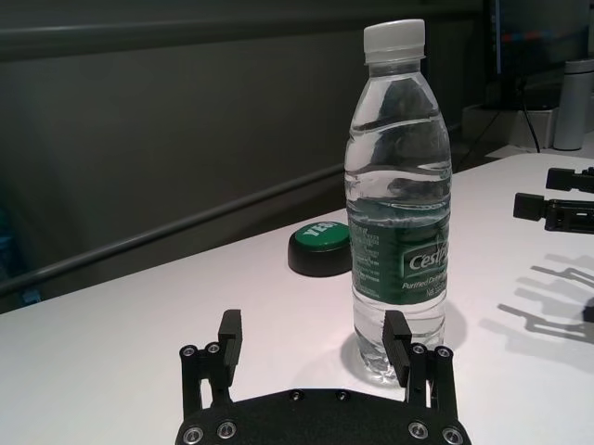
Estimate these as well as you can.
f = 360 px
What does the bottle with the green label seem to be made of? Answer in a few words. Clear plastic
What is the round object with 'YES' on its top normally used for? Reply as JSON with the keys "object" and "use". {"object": "YES button", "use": "being pressed to give a response"}
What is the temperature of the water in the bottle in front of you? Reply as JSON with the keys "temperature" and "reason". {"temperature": null, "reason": "I can't tell the water's temperature from a photo"}
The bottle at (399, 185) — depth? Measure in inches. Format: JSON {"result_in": 8.0}
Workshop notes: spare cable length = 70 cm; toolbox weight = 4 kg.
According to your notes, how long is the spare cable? The spare cable is 70 cm long.
